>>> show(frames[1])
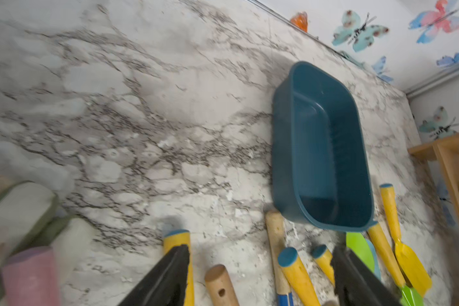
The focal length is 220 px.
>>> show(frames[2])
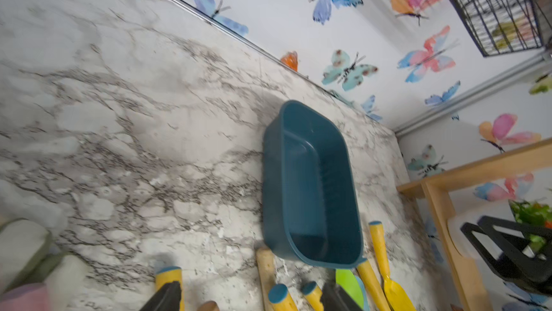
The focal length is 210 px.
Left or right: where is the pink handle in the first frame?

left

